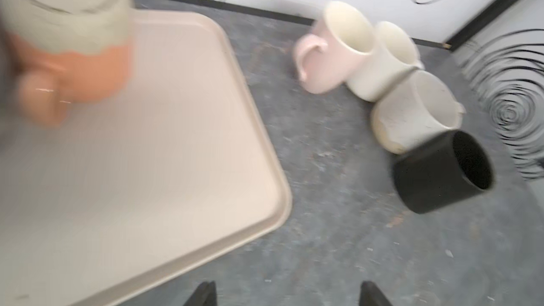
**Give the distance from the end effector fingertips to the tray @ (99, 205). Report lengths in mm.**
213 mm.

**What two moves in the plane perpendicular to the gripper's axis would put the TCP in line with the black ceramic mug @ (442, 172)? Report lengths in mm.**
193 mm to the right; 111 mm down.

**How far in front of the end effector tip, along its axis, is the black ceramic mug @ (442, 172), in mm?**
228 mm.

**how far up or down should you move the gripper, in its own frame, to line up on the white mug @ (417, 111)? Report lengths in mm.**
56 mm down.

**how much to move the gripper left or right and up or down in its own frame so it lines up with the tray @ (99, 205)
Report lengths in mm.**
155 mm to the left; 71 mm down.

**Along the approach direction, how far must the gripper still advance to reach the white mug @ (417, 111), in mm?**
276 mm.

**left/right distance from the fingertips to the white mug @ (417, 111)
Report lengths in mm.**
170 mm to the right.

